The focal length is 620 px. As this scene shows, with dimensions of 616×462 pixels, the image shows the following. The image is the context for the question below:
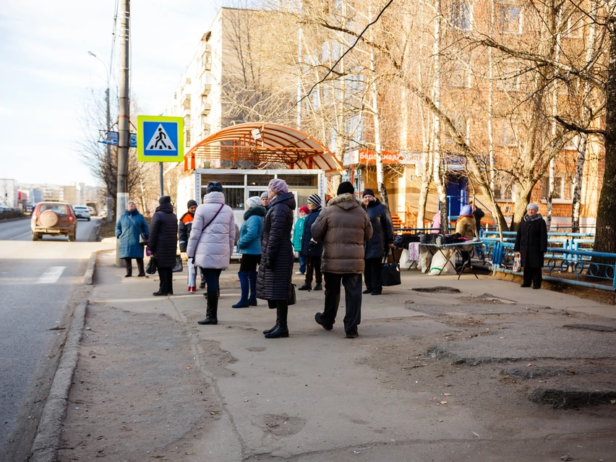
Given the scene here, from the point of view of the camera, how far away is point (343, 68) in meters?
19.1

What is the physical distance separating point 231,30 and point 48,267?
29.8 metres

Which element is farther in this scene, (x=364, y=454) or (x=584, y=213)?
(x=584, y=213)

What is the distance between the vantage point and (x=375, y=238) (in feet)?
34.2

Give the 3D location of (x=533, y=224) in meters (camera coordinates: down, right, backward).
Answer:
(-0.13, 4.36, -11.96)

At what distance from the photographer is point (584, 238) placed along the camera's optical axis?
1829 centimetres

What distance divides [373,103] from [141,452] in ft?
55.3

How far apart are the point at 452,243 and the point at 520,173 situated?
3.01 m

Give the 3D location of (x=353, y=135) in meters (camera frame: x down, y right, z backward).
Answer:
(-3.50, 1.66, -22.63)

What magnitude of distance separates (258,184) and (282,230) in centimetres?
981

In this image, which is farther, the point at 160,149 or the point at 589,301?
the point at 160,149

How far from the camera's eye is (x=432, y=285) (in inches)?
483

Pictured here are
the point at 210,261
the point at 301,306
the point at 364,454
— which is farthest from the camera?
the point at 301,306

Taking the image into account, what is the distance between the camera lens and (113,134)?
48.5 feet

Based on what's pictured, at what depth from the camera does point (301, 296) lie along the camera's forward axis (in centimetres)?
1070

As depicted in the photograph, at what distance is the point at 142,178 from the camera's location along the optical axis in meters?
51.0

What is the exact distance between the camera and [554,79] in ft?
36.5

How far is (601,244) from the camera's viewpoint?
11.5 metres

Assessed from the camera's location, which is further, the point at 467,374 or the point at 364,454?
the point at 467,374

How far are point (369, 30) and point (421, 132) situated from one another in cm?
624

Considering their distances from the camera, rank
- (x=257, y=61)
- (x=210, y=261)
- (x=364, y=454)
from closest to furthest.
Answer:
(x=364, y=454), (x=210, y=261), (x=257, y=61)

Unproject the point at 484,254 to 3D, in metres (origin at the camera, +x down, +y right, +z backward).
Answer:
(0.59, 4.36, -15.26)

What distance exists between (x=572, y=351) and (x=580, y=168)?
15.2m
